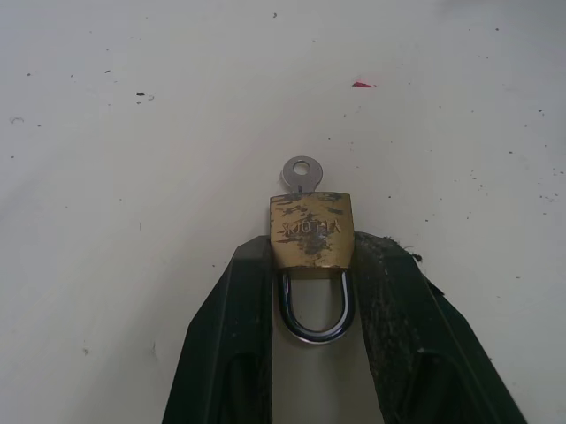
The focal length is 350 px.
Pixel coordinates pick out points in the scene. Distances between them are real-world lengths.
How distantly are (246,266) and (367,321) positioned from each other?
31 mm

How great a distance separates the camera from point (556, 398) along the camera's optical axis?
87mm

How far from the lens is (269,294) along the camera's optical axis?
7.4cm

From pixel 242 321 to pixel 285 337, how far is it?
3.1 cm

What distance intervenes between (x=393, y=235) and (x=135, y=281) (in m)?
0.077

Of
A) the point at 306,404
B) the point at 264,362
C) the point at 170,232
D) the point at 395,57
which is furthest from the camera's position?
the point at 395,57

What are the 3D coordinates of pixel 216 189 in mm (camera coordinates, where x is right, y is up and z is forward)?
(-21, 8, 112)

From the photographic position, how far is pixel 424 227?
10.7 cm

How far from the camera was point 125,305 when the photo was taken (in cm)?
9.6

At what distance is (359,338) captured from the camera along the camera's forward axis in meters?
0.092

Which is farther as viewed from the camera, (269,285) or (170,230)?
(170,230)

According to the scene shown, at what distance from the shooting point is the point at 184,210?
0.109 metres

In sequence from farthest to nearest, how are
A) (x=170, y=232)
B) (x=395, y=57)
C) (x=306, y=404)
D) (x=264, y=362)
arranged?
(x=395, y=57) > (x=170, y=232) > (x=306, y=404) > (x=264, y=362)

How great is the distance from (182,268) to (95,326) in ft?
0.089

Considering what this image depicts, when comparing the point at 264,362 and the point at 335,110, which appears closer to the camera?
the point at 264,362

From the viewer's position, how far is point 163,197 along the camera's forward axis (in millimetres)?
111

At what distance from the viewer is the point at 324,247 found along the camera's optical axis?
92 millimetres

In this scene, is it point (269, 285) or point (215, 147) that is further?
point (215, 147)

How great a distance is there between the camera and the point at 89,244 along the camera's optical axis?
104mm

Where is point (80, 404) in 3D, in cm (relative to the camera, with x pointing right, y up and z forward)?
(-5.0, -4.7, 8.5)

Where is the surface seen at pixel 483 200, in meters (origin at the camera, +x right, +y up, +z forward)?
(0.065, 0.005, 0.112)

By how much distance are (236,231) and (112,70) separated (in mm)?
86
